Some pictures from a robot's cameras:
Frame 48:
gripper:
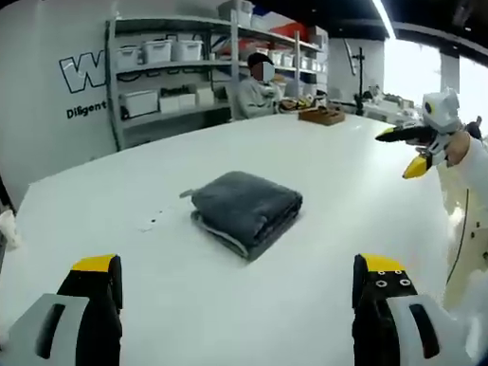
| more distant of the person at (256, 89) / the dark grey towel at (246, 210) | The person |
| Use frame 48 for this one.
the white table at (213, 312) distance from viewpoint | 9.4 in |
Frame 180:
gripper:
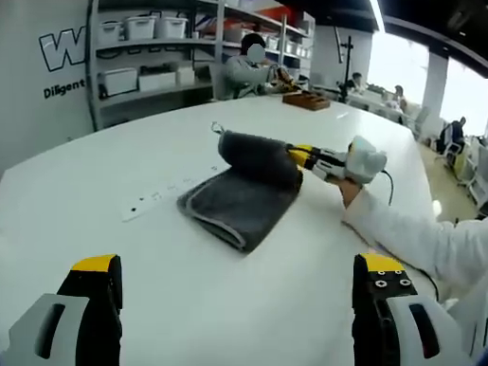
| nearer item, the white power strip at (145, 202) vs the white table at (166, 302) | The white table |
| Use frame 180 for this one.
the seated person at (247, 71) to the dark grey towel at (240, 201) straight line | 55.8 in |
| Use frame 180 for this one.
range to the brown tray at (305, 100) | 47.6 in |
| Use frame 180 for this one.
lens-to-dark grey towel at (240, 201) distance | 14.5 in |
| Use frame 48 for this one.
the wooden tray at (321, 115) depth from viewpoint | 48.3 in |
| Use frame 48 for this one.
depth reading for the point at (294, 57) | 121.4 in |
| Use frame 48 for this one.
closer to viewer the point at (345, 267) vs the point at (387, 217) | The point at (345, 267) |
